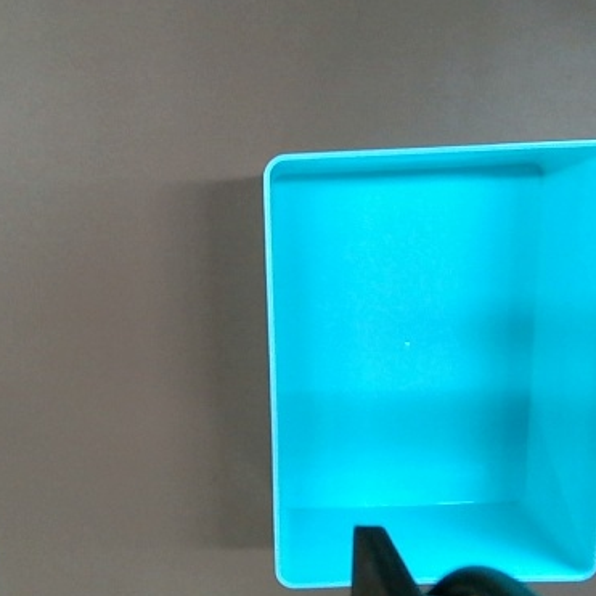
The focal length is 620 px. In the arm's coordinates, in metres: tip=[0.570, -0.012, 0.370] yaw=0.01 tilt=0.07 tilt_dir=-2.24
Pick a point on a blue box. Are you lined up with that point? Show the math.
Blue box: pixel (445, 280)
Going straight down, the gripper lands at: (218, 306)
Offset right in the image ≈ 0.190 m
Offset up in the image ≈ 0.022 m
Image right, in the arm's axes = (cos(yaw), sin(yaw)) = (cos(0.01), sin(0.01)) = (1.000, 0.010)
Image up, in the arm's axes = (-sin(yaw), cos(yaw)) = (-0.010, 1.000)
Move = offset right × image right + offset up × image up = 0.190 × (1.000, 0.010) + 0.022 × (-0.010, 1.000) = (0.190, 0.024) m
Goal = tip + move = (0.570, -0.012) + (0.190, 0.024) = (0.760, 0.012) m
Distance to move = √(0.190² + 0.024²) = 0.192 m
Lined up (within 0.02 m)? 0.192 ≥ 0.02, so no
